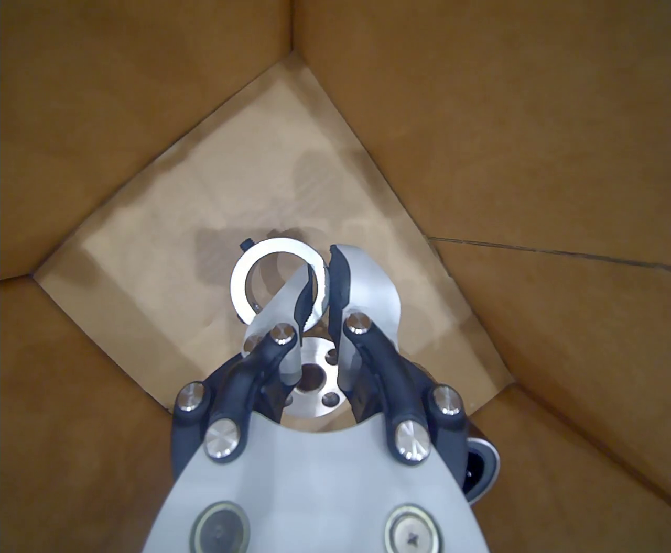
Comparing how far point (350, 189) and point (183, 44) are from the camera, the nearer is point (183, 44).
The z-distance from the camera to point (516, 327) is 0.14 meters.
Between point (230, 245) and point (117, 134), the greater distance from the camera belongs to point (230, 245).
